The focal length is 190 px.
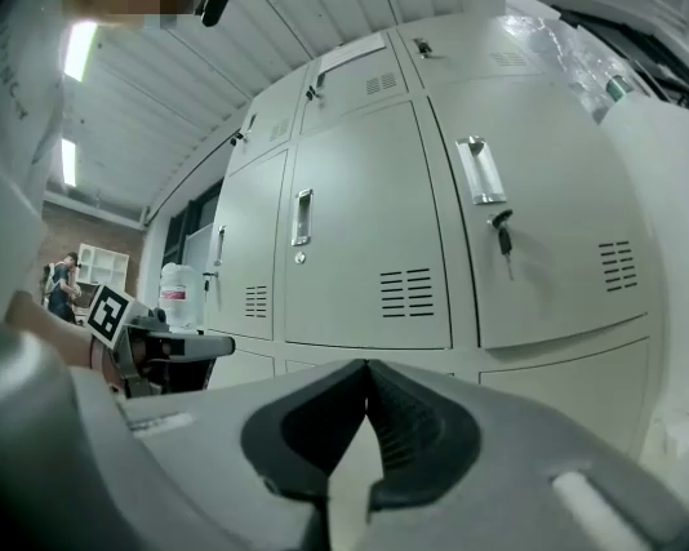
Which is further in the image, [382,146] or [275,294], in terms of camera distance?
[275,294]

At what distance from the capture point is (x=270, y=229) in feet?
1.27

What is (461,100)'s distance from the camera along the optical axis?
221mm

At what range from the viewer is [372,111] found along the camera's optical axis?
309 millimetres

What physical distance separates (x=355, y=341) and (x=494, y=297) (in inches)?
7.33

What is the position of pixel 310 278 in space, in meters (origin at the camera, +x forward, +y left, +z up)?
(0.319, 0.056, -0.004)

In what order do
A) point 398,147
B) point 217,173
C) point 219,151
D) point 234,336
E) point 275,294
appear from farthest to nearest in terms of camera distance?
point 217,173, point 219,151, point 234,336, point 275,294, point 398,147

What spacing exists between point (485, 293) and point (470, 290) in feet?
0.07

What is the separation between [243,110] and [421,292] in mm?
2442

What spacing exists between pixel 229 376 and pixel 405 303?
0.44m

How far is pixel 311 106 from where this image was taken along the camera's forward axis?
0.40 meters

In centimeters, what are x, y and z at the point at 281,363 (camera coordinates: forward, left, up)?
(32.9, 11.2, -15.5)

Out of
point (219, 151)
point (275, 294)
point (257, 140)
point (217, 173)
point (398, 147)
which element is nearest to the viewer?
point (398, 147)

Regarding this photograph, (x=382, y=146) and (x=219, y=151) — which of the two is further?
(x=219, y=151)

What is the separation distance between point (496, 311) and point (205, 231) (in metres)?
2.98

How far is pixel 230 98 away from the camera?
54.84 inches

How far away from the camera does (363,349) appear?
0.26 m

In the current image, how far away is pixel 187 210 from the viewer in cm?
264.8

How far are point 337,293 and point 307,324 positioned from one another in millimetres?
73

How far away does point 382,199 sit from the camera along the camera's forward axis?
0.28 m

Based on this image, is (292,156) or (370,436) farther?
(292,156)

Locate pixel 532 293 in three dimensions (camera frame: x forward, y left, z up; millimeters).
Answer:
(157, -203, -24)

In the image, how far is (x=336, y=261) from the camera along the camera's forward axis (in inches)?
11.79
